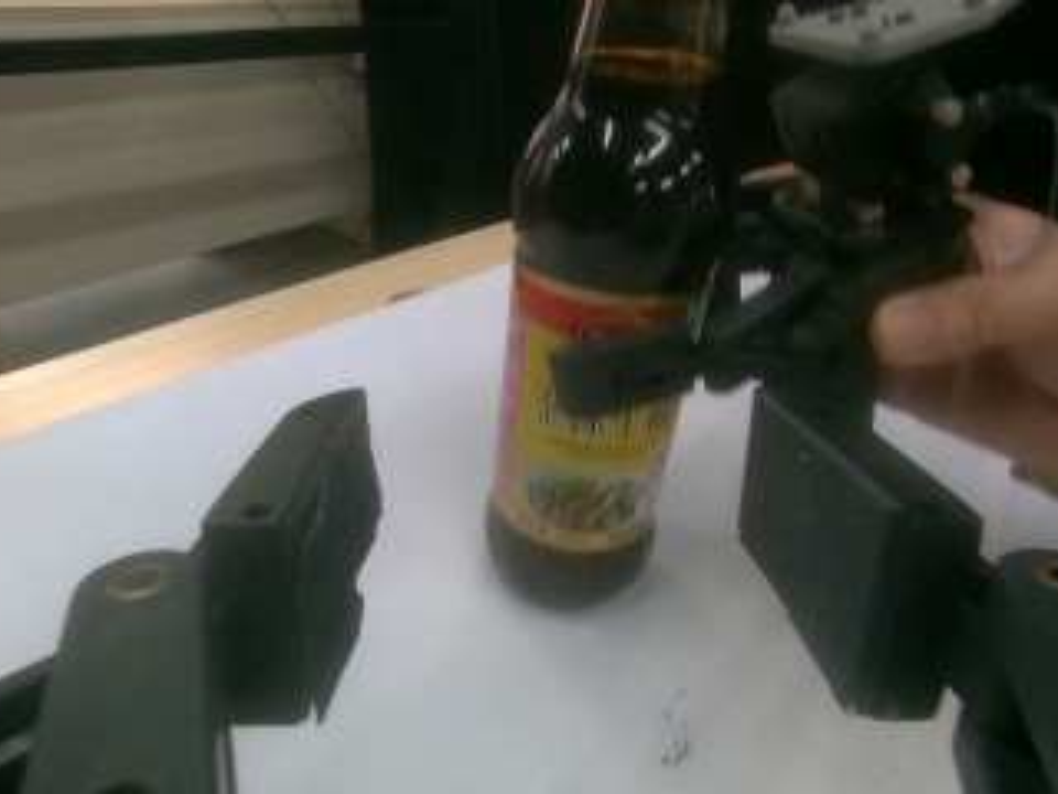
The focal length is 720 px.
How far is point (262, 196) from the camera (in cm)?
165.8
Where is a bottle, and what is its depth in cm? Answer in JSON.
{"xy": [623, 180], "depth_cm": 18.6}
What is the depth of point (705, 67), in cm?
18.1
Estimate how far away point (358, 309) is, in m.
0.51
